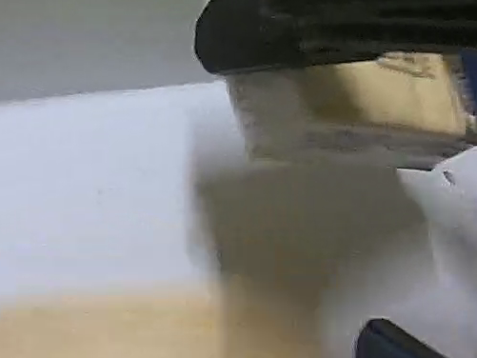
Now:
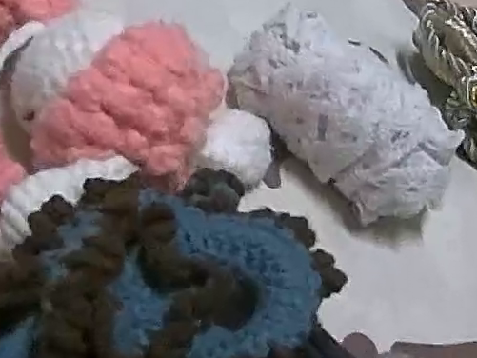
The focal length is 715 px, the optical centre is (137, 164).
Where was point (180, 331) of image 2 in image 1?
out of view
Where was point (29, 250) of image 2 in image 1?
out of view
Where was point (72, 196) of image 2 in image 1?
out of view
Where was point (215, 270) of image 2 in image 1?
out of view
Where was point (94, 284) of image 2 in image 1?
out of view
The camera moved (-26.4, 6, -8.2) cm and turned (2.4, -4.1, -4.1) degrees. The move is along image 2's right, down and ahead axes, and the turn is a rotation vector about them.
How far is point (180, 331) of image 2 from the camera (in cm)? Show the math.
Match in image 1: out of view, so can't triangulate
Estimated depth ≈ 12.1 cm
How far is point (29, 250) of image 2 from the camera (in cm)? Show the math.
Match in image 1: out of view, so can't triangulate
Estimated depth ≈ 13.5 cm
